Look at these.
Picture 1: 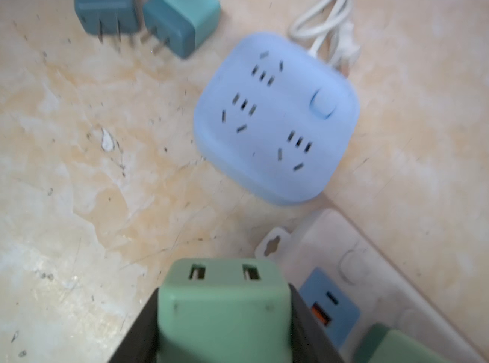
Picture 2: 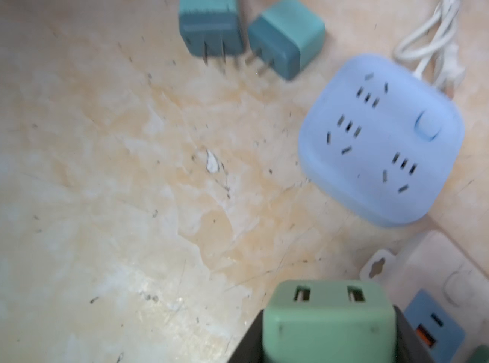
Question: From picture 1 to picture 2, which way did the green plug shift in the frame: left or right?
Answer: Right

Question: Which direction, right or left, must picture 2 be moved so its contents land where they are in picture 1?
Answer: Left

